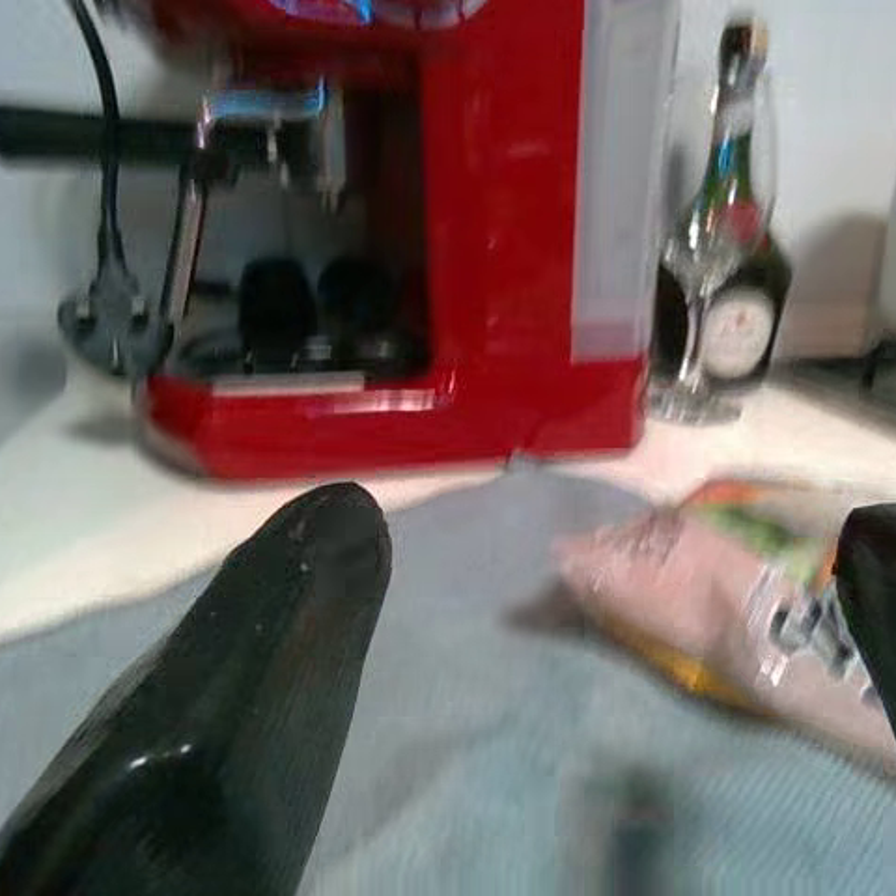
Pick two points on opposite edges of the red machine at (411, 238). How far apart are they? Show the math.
Real span ≈ 23.3 cm
Endpoints: (174, 238), (656, 238)
Span in pixels = 656 − 174 = 482 px
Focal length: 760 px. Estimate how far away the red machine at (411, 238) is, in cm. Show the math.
Distance from the camera = focal length × real span ÷ span in pixels = 760 × 23.3 ÷ 482 = 36.7 cm
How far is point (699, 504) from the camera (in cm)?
24.8
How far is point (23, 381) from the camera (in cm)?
49.8
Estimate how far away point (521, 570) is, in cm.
26.3
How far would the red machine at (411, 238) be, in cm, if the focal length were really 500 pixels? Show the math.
Distance from the camera = focal length × real span ÷ span in pixels = 500 × 23.3 ÷ 482 = 24.2 cm
